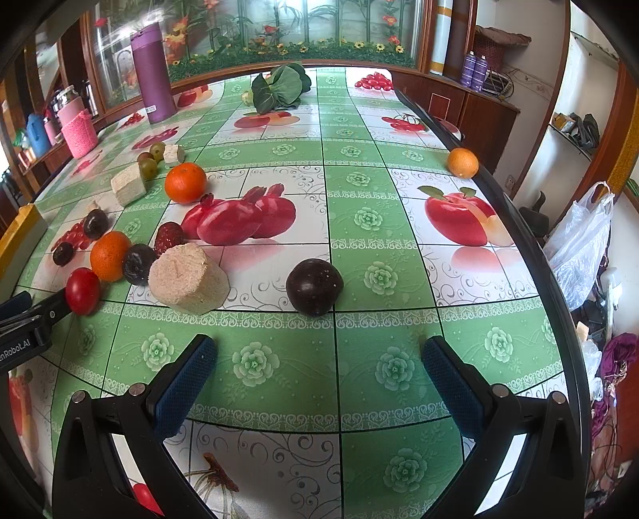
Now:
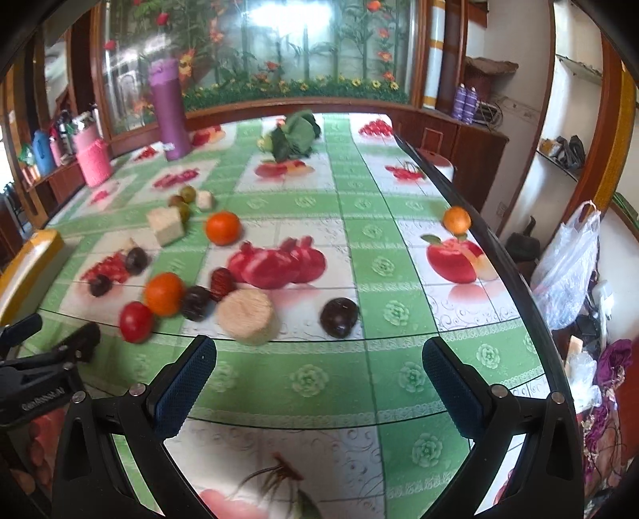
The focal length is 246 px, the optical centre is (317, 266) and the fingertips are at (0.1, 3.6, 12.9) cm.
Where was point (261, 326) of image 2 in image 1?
[192, 290]
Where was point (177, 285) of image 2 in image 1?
[122, 245]
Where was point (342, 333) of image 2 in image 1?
[305, 303]
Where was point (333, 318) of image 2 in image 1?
[297, 283]
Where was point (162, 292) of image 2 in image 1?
[104, 254]
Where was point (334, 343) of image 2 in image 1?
[292, 316]
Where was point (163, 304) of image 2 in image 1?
[106, 268]
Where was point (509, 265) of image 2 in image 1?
[526, 230]
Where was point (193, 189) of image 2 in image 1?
[164, 144]
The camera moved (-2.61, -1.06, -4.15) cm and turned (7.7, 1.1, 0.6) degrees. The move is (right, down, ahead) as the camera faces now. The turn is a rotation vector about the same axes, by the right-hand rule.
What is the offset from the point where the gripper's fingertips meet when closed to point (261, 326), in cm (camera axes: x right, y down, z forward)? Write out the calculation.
Same point in image 1: (192, 290)
Lens distortion: too large to triangulate
Depth by eye: about 14.0 cm
Right of the camera: about -3.3 cm
Down from the camera: about 3.6 cm
From the fingertips = (right, down, depth) - fingertips = (-3.3, 3.6, 14.0) - (0.1, 3.6, 12.9) = (-3.4, 0.0, 1.1) cm
Would the fingertips close on that exact spot? maybe
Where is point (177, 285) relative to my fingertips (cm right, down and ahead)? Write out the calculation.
Same point in image 1: (122, 245)
Lens distortion: too large to triangulate
Depth by eye: about 16.1 cm
Right of the camera: about -10.4 cm
Down from the camera: about 1.4 cm
From the fingertips = (right, down, depth) - fingertips = (-10.4, 1.4, 16.1) - (0.1, 3.6, 12.9) = (-10.5, -2.2, 3.2) cm
Would the fingertips close on that exact spot? no
